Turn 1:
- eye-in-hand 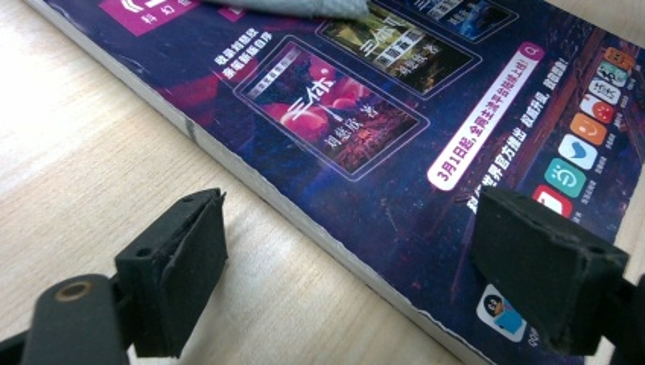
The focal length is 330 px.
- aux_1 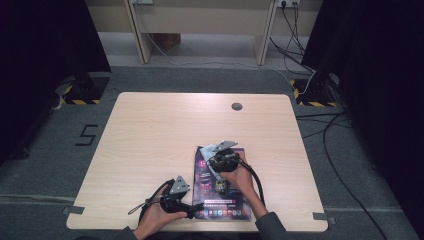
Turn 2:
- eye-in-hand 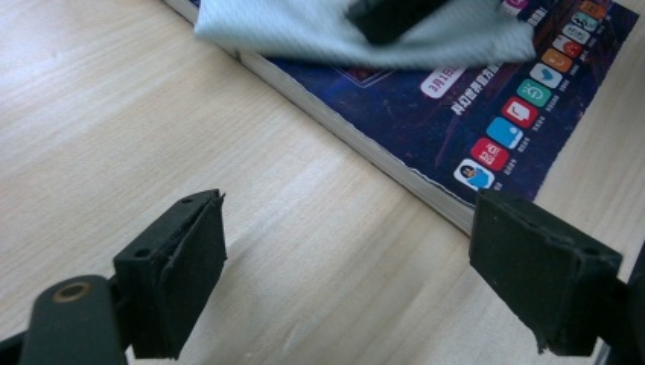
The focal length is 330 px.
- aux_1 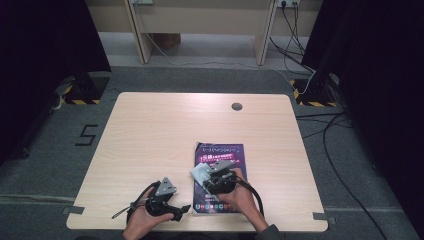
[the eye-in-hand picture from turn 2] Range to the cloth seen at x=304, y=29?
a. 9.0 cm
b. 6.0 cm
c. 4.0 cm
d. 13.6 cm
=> d.
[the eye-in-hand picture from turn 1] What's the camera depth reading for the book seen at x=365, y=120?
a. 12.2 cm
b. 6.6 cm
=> a.
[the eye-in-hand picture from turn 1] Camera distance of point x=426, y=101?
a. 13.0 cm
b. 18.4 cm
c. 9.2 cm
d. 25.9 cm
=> a.
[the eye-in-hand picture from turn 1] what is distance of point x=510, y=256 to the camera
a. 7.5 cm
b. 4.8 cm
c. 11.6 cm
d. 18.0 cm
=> a.
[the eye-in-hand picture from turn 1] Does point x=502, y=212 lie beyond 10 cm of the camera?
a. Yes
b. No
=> b.
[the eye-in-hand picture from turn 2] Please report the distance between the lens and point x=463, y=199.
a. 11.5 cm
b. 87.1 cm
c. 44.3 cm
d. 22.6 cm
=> a.
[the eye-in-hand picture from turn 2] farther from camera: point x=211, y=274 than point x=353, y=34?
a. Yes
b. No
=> b.
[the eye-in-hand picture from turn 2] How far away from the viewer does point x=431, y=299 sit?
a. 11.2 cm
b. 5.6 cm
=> a.
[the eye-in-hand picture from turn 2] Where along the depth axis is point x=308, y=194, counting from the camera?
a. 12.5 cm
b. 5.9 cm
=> a.
